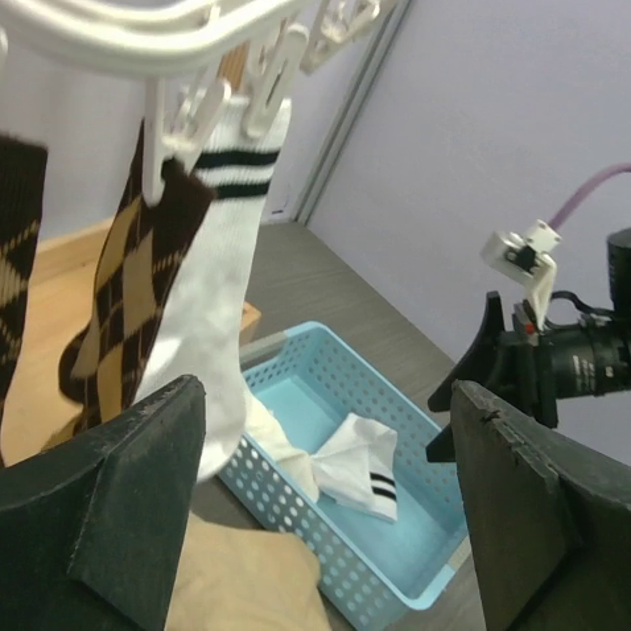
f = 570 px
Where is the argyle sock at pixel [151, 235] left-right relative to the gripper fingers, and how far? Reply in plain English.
Compared with the fingertips, the argyle sock at pixel [151, 235] sits off to the side by 73 millimeters to the left.

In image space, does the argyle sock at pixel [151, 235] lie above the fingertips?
Yes.

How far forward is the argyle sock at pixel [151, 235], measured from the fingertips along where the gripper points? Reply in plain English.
Projected onto the approach axis, the distance from the fingertips to the argyle sock at pixel [151, 235] comes to 95 millimeters.

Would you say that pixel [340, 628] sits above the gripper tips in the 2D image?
No.

